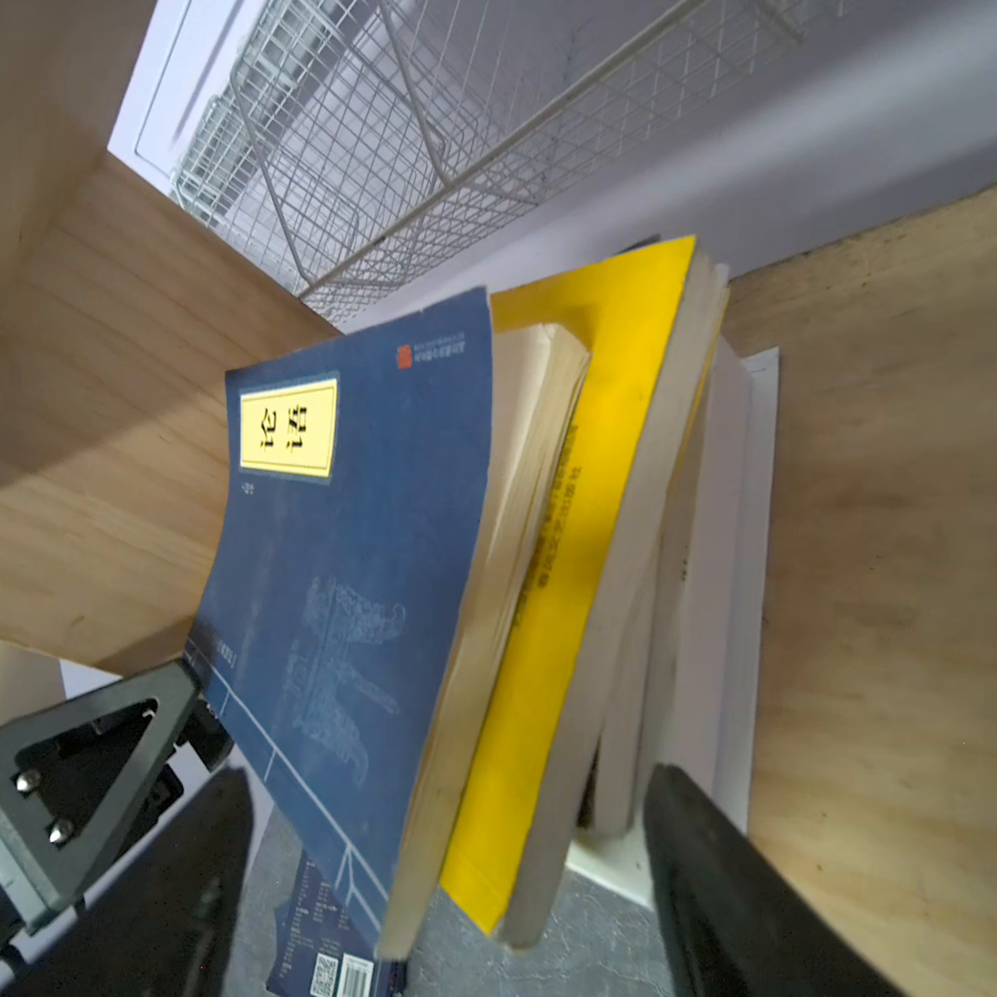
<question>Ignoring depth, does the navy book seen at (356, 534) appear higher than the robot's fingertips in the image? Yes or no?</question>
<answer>yes</answer>
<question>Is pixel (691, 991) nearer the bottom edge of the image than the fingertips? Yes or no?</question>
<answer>yes</answer>
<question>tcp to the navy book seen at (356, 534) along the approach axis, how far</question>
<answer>roughly 3.0 inches</answer>
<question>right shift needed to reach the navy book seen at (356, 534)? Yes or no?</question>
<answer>no</answer>
